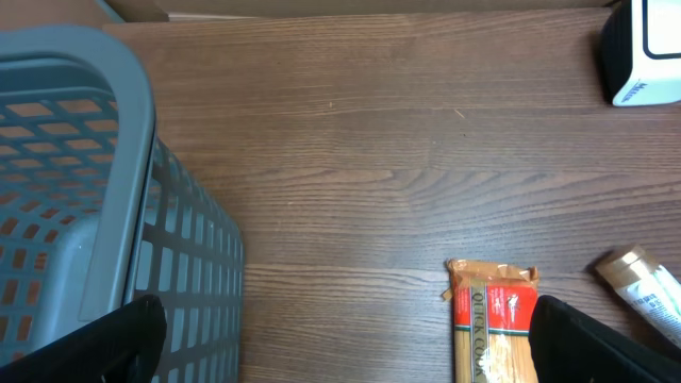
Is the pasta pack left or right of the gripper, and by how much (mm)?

right by 157

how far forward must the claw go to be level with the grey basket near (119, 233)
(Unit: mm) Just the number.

55

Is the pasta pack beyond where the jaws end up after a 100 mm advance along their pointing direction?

yes

